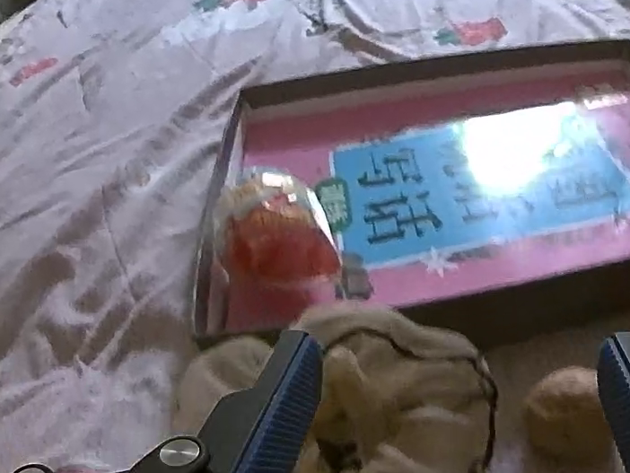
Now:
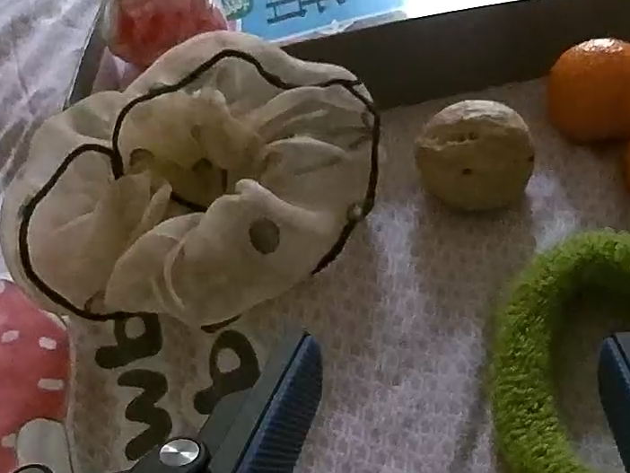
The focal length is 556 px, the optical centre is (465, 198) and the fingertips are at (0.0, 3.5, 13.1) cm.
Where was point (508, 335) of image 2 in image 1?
out of view
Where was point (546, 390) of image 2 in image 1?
out of view
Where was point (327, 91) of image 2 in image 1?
[453, 366]
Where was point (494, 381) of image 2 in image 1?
out of view
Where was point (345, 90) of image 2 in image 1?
[469, 364]
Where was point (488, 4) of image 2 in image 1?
[584, 268]
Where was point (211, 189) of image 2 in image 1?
[345, 435]
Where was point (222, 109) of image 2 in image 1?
[359, 375]
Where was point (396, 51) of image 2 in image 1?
[500, 306]
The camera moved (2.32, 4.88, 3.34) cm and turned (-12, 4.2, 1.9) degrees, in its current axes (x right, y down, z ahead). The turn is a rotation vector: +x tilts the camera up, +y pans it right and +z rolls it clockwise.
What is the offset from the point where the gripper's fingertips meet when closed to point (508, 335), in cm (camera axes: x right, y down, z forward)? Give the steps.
Match in image 1: out of view, so can't triangulate
Estimated depth ≈ 13.2 cm
Right of the camera = (x - centre x) × depth / focal length = (508 - 465) × 13.2 / 556 = 1.0 cm
Down from the camera = (y - centre y) × depth / focal length = (335 - 198) × 13.2 / 556 = 3.3 cm
From the fingertips = (right, down, depth) - fingertips = (1.0, 3.3, 13.2) - (0.0, 3.5, 13.1) = (1.0, -0.2, 0.1) cm
Between the fingers? yes
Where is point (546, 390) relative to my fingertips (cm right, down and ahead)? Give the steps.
Match in image 1: out of view, so can't triangulate
Estimated depth ≈ 12.4 cm
Right of the camera ≈ 1.9 cm
Down from the camera ≈ 4.5 cm
From the fingertips = (right, down, depth) - fingertips = (1.9, 4.5, 12.4) - (0.0, 3.5, 13.1) = (1.9, 1.0, -0.7) cm
Between the fingers? yes
